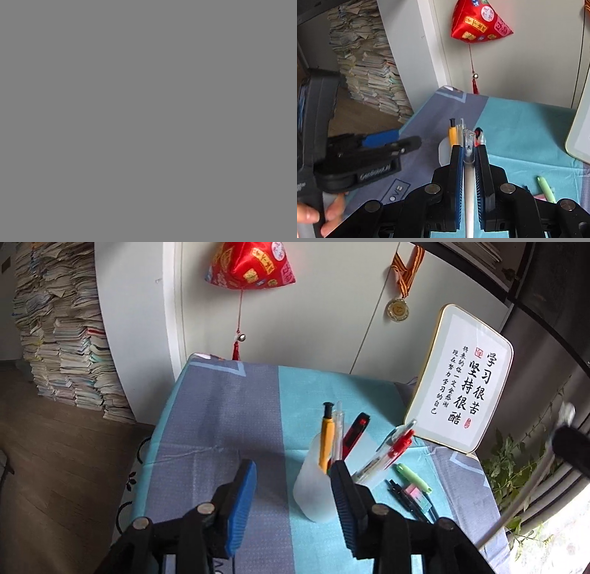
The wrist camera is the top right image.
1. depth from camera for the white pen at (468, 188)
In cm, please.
12.8
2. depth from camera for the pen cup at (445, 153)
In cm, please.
30.7
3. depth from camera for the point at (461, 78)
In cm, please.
82.6
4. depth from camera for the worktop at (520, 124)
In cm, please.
42.8
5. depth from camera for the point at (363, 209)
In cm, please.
7.1
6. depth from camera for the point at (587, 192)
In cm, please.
26.1
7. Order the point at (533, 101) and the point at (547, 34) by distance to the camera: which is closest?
point at (547, 34)
